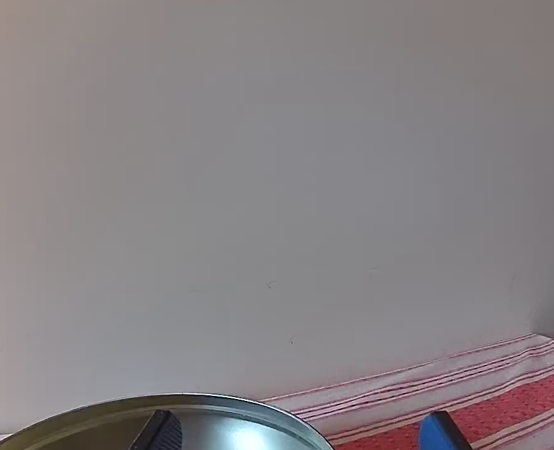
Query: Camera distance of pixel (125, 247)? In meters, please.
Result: 0.360 meters
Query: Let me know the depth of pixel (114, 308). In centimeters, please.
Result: 35.8 centimeters
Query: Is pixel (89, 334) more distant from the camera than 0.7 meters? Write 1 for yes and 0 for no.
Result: 0
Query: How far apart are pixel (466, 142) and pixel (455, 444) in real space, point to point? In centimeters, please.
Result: 41.2 centimeters
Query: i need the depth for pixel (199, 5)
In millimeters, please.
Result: 360 millimeters
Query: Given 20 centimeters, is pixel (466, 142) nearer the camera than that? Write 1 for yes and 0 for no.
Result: 0
